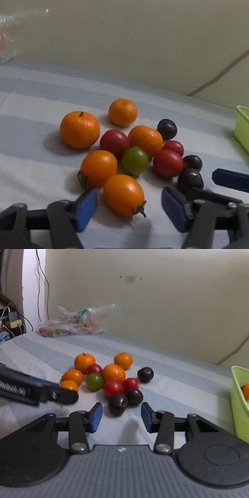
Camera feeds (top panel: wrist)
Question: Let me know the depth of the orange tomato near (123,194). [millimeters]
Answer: approximately 145 millimeters

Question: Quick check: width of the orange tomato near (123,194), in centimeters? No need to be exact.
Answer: approximately 3 centimeters

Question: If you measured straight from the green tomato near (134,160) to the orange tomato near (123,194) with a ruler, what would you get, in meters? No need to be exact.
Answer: approximately 0.05 meters

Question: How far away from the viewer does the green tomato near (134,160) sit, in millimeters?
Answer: approximately 184 millimeters

